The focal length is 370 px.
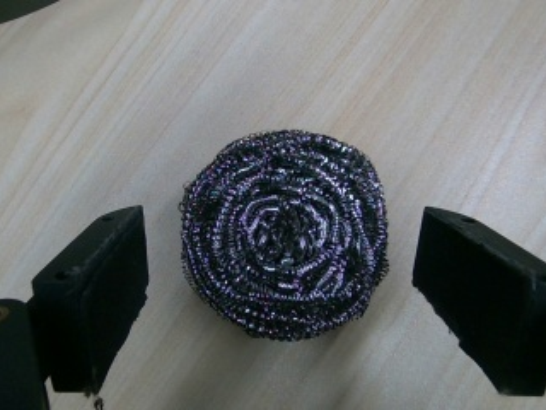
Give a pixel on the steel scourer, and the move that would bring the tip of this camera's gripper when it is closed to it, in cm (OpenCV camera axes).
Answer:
[284, 233], offset (0.0, -0.1, -2.1)

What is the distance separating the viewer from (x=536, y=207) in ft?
0.441

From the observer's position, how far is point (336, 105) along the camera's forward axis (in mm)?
139

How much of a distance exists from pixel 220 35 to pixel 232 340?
114 millimetres

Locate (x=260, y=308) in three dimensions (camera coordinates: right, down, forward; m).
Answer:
(-0.003, 0.026, 0.093)

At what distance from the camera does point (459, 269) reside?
85 millimetres

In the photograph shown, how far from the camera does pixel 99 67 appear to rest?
5.54 inches

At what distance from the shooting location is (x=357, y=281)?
93mm

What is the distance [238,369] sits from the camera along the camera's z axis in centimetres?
12.5

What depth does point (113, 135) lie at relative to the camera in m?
0.137

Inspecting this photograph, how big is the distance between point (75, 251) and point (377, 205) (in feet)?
0.238

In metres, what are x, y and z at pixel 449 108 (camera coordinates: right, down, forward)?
(0.064, -0.035, 0.140)

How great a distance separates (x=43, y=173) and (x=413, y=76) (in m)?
0.144

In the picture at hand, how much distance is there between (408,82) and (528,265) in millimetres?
90

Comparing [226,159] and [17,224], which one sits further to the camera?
[17,224]

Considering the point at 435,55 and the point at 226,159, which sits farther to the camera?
the point at 435,55

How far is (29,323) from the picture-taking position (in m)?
0.059
